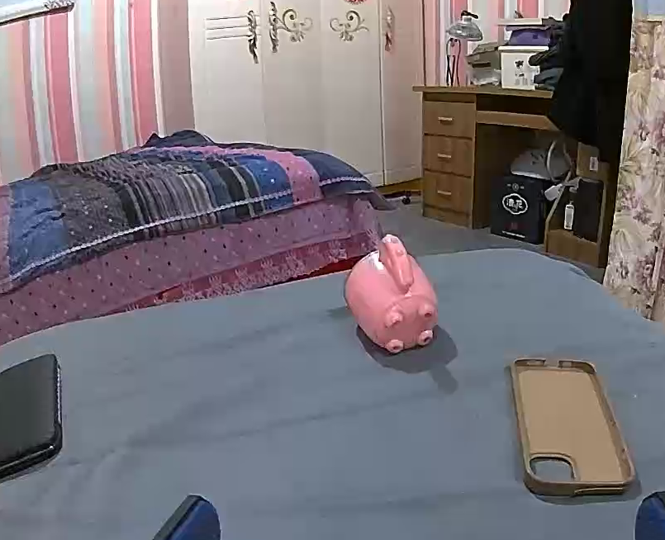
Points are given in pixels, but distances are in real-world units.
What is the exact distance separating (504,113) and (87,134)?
2.324m

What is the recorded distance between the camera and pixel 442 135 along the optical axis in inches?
101.72

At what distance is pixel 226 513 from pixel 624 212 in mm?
1259

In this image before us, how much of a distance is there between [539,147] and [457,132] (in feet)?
1.377

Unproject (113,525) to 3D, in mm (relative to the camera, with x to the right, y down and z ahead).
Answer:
(-148, 154, 277)

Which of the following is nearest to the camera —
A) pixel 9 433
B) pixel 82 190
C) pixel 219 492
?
pixel 219 492

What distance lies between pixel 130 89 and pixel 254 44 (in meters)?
0.847

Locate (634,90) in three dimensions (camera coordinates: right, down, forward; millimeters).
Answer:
(729, -494, 1082)

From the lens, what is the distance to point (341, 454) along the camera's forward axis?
326mm

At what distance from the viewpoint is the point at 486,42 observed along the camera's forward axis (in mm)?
2702

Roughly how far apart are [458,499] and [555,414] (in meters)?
0.113

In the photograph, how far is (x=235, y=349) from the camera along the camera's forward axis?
1.525 feet

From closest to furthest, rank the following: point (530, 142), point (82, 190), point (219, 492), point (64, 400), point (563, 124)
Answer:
point (219, 492) → point (64, 400) → point (82, 190) → point (563, 124) → point (530, 142)

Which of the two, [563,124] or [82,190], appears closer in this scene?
[82,190]

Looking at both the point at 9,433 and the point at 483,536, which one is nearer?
the point at 483,536

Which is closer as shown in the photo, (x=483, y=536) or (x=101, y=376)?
(x=483, y=536)

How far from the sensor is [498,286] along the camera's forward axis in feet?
1.830

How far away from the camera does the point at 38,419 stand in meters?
0.369

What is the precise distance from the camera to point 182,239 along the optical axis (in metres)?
1.222

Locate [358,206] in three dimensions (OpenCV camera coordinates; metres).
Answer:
(0.070, -0.183, 1.472)

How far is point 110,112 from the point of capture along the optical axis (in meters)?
2.817

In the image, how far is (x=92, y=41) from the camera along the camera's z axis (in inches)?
102.91

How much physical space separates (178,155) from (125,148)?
1.356m
